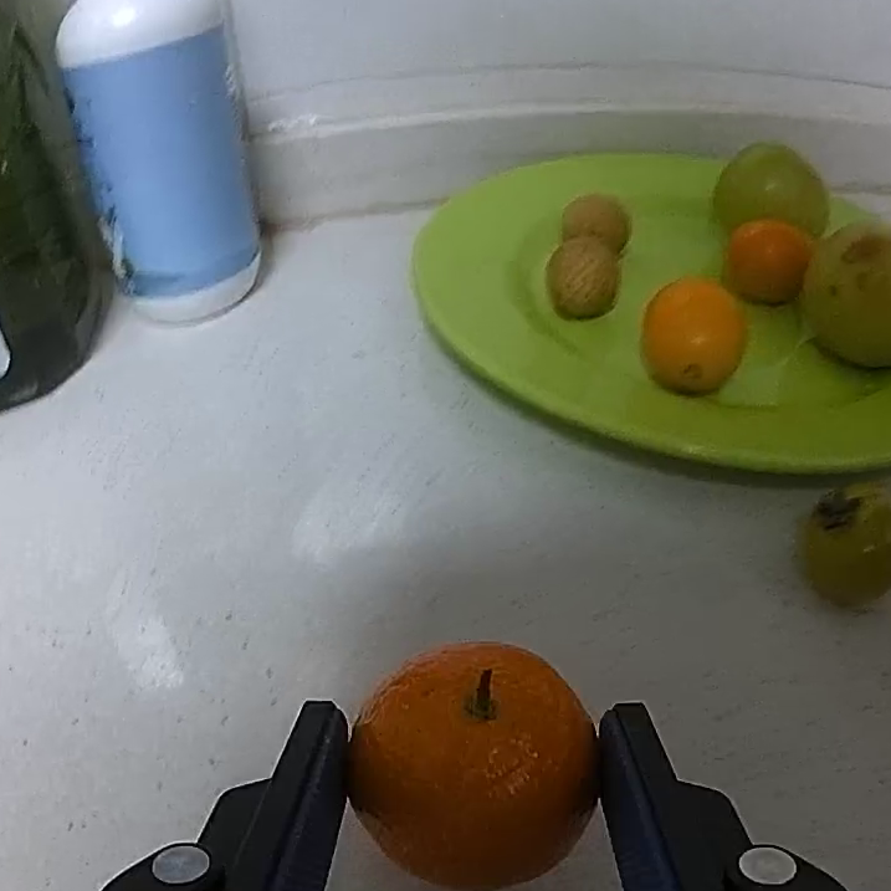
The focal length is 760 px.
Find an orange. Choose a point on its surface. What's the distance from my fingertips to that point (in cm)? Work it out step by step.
Where the fingertips would meet: pixel (470, 727), depth: about 13.1 cm
Orange: pixel (472, 763), depth: about 9.9 cm
Ahead = object depth - fingertip depth = 9.9 - 13.1 = -3.2 cm
Right of the fingertips: about 0.0 cm
Down from the fingertips: about -0.3 cm
Distance = sqrt(ahead^2 + right^2 + down^2) = sqrt((-3.2)^2 + 0.0^2 + (-0.3)^2) = 3.2 cm
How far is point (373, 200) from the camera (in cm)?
33.0
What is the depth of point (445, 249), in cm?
26.6
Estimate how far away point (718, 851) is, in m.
0.077
